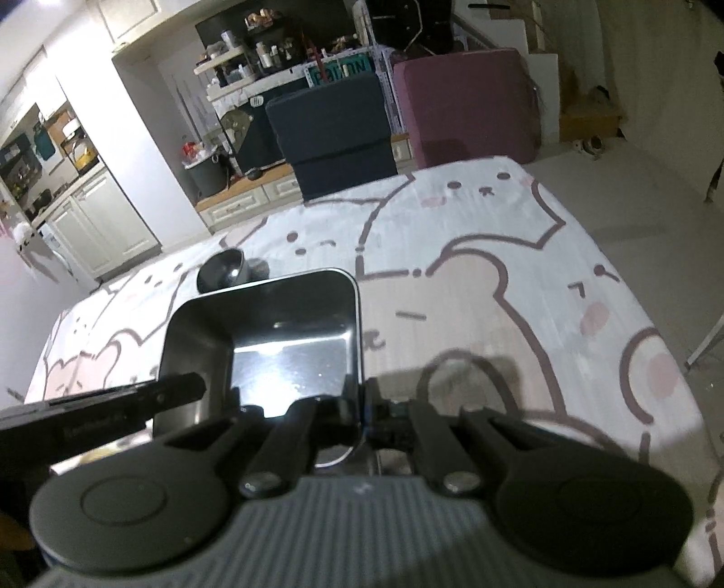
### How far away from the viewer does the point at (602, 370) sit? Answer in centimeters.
Approx. 26.3cm

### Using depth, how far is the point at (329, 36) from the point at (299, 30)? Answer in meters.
Approx. 0.212m

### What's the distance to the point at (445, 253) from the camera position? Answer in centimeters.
Approx. 42.0cm

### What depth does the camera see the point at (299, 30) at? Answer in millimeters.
Approx. 1507mm

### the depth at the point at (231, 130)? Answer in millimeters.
Approx. 1813mm

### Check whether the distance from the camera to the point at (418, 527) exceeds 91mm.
No

